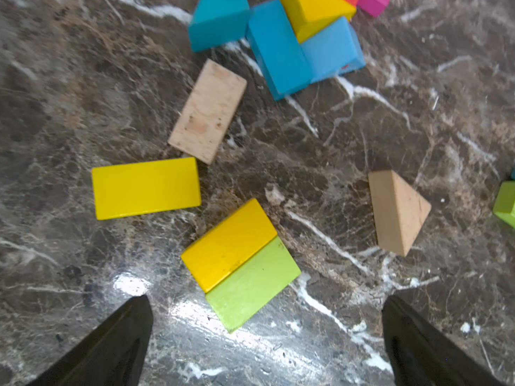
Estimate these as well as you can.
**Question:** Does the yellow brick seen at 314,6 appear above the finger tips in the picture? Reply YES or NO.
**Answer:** YES

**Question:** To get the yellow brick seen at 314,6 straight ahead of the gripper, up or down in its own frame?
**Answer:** up

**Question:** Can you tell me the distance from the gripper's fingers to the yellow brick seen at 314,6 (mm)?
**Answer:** 172

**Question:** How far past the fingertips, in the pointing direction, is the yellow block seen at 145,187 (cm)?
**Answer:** 6.5

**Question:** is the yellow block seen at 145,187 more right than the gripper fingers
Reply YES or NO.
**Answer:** NO

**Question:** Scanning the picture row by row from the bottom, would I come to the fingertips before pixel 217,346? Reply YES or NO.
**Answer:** NO

